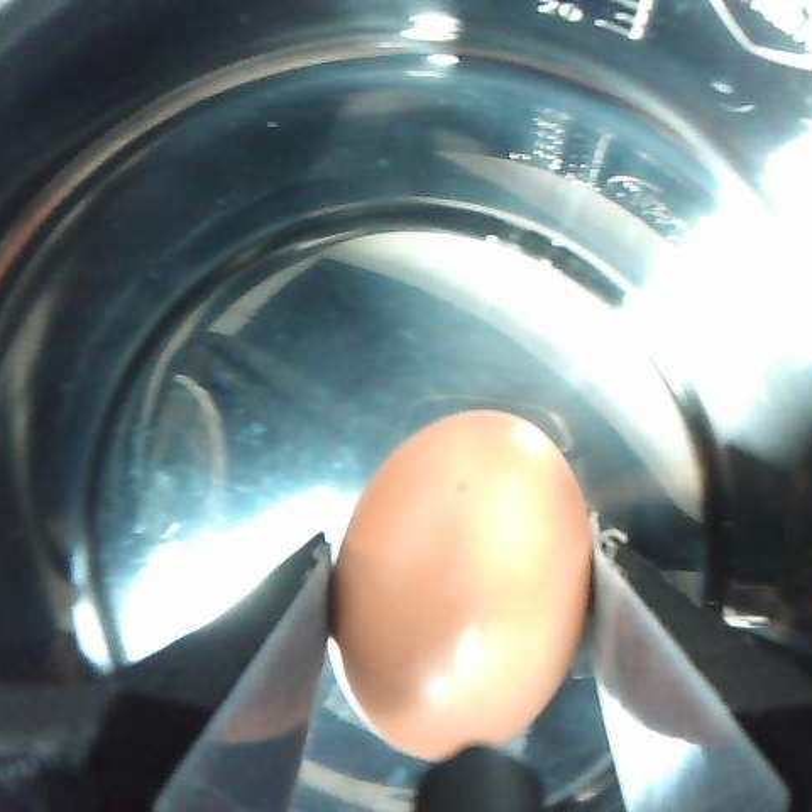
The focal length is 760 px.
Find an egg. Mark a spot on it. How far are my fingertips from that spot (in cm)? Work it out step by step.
Where the fingertips would meet: pixel (469, 550), depth ≈ 13.4 cm
Egg: pixel (462, 576), depth ≈ 10.5 cm
Ahead = object depth - fingertip depth = 10.5 - 13.4 = -2.9 cm
Right of the fingertips ≈ -0.1 cm
Down from the fingertips ≈ -0.2 cm
Total distance = √(ahead² + right² + down²) = √((-2.9)² + (-0.1)² + (-0.2)²) = 2.9 cm
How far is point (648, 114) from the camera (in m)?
0.13
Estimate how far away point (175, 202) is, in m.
0.15
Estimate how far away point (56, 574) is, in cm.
16.4
